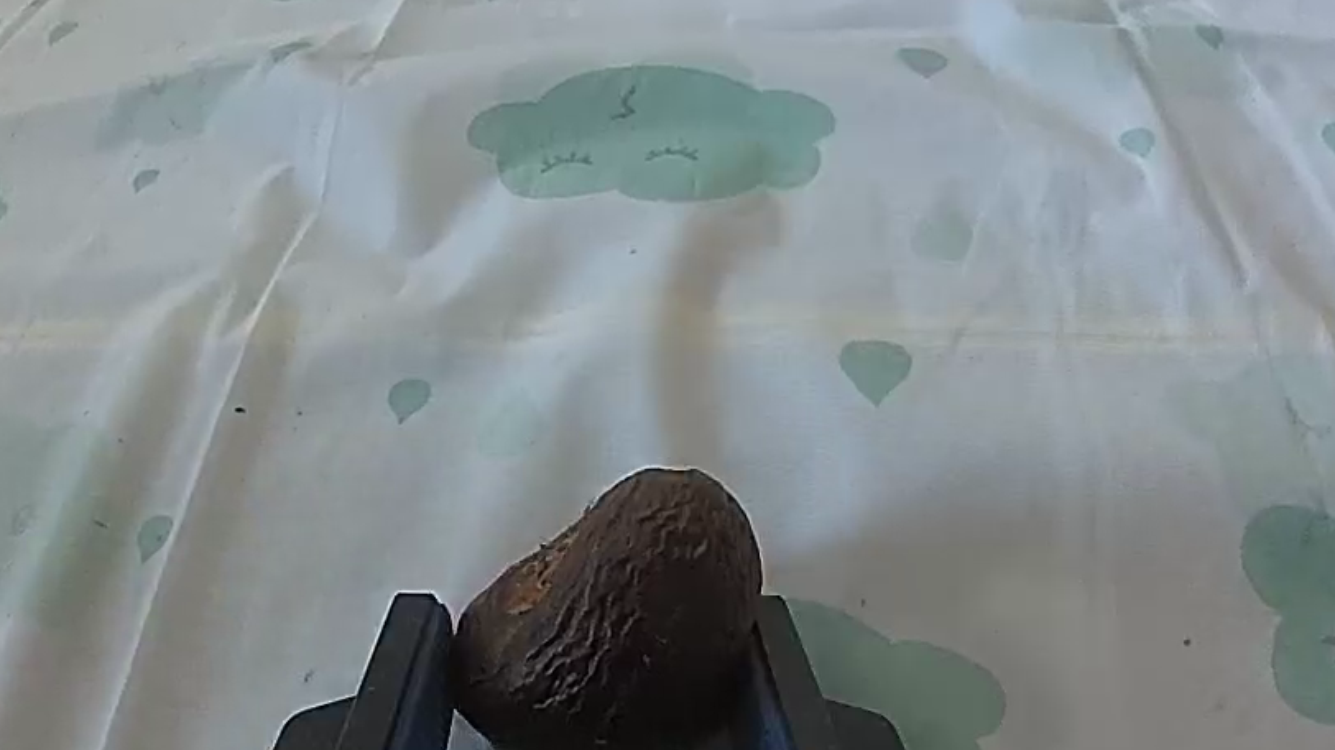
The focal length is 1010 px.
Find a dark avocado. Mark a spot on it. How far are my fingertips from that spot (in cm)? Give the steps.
Where the fingertips would meet: at (592, 640), depth ≈ 12.9 cm
Dark avocado: at (614, 630), depth ≈ 9.9 cm
Forward = object depth - fingertip depth = 9.9 - 12.9 = -3.0 cm
Right of the fingertips ≈ 0.2 cm
Down from the fingertips ≈ -0.9 cm
Distance = √(forward² + right² + down²) = √((-3.0)² + 0.2² + (-0.9)²) = 3.1 cm
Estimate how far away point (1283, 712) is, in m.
0.106
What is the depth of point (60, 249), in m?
0.218
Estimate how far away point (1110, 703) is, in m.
0.114
